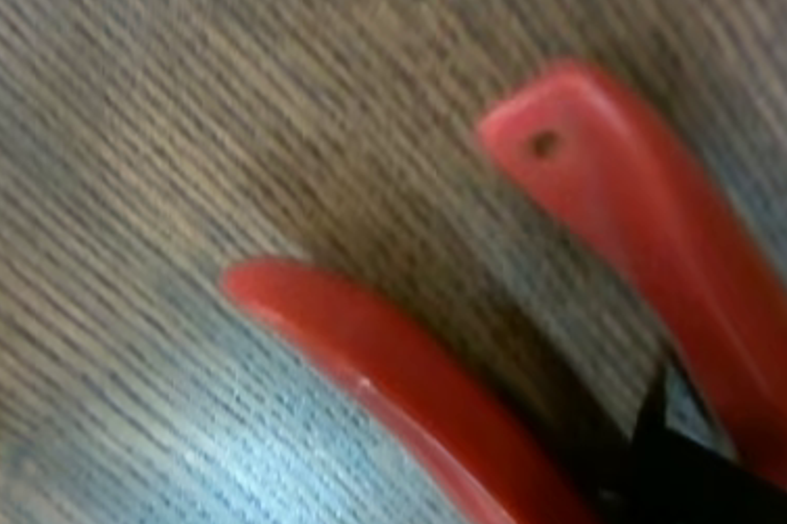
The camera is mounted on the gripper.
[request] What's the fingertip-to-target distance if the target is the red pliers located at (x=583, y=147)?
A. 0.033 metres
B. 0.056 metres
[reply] B.
